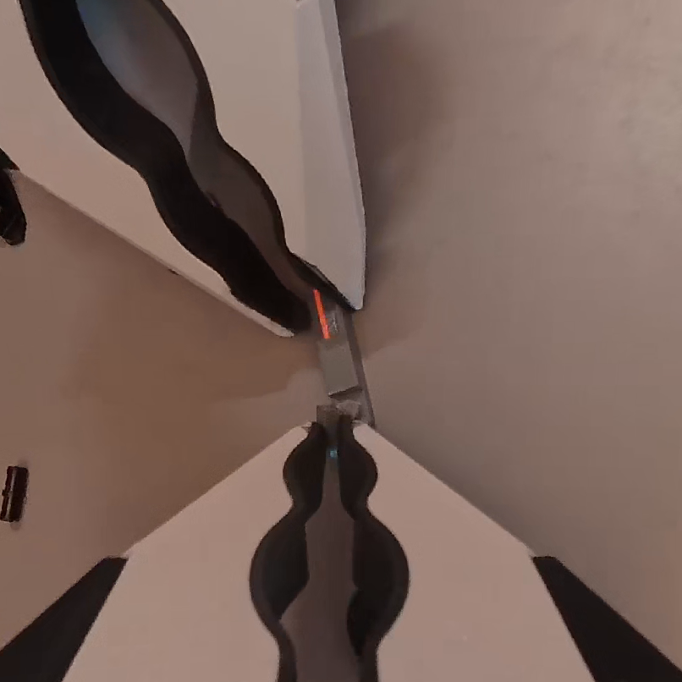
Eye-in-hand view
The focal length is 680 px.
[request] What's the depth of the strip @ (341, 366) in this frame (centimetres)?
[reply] The depth is 16.0cm.
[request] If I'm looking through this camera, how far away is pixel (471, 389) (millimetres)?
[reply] I'd say 150mm.
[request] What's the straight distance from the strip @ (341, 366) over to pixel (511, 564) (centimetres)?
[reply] Straight line: 7.8cm.
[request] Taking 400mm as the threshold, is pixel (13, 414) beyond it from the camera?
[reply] no
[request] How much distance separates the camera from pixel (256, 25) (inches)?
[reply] Around 4.6in.
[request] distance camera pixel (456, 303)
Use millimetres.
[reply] The depth is 156mm.
